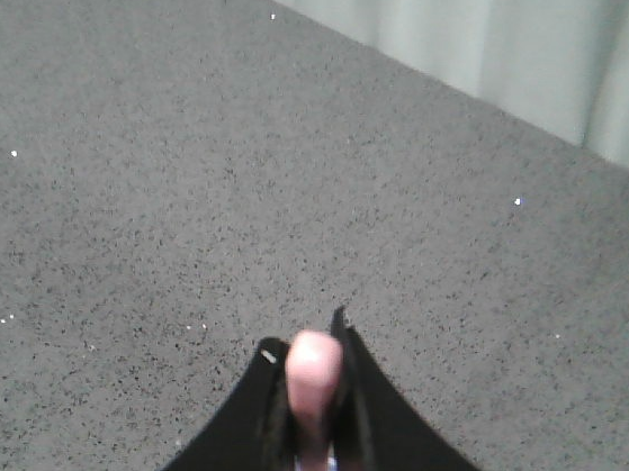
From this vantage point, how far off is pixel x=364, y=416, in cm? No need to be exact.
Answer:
8 cm
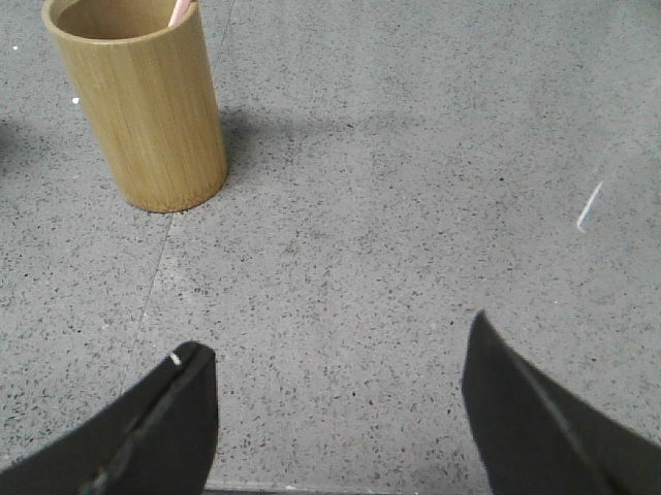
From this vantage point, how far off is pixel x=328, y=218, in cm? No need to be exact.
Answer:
36 cm
